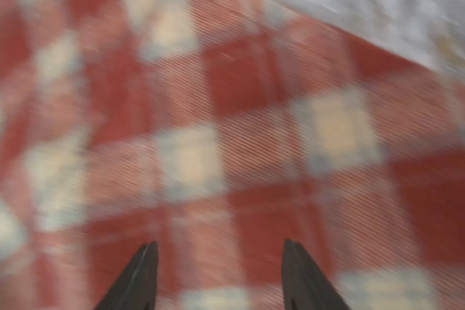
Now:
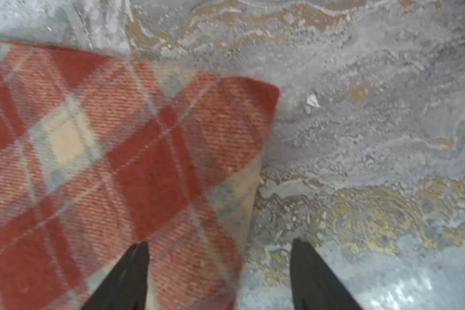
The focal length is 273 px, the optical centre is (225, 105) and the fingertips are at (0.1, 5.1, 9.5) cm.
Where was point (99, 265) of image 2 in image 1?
[357, 267]
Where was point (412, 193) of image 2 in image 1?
out of view
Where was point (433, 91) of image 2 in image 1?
out of view
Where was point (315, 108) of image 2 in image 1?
out of view
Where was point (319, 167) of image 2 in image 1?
out of view
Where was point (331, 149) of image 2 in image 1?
out of view
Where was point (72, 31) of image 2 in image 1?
[360, 21]
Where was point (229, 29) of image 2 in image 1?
out of view
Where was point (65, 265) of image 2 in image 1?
[320, 253]
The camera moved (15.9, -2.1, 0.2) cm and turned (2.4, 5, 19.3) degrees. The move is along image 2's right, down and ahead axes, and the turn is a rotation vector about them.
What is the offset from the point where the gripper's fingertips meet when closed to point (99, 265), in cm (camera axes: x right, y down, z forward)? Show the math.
Match in image 1: (357, 267)
Lens distortion: small
Corrected for the turn = (357, 267) rotated by (-2.4, -5, -19.3) degrees = (378, 227)
Disparity in x = 378 - 99 = 279 px
Pixels from centre = 378 - 225 = 153 px
Depth = (focal length * move right - pixels from centre * move ahead) / disparity = (273 * 15.9 - 153 * 0.2) / 279 = (4340.7 - 30.6) / 279 = 4310.1 / 279 = 15.4 cm
Right of the camera: about -7.1 cm
Down from the camera: about 8.4 cm
Offset = (right, down, depth) - fingertips = (-7.1, 8.4, 15.4) - (0.1, 5.1, 9.5) = (-7.2, 3.3, 5.9) cm
Would the fingertips close on that exact spot? no
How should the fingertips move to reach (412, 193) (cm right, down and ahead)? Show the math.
Match in image 1: out of view, so can't triangulate
Depth: about 12.5 cm
Right of the camera: about 8.6 cm
Down from the camera: about 3.8 cm
Offset = (right, down, depth) - fingertips = (8.6, 3.8, 12.5) - (0.1, 5.1, 9.5) = (8.5, -1.3, 3.0) cm
Would the fingertips close on that exact spot? no
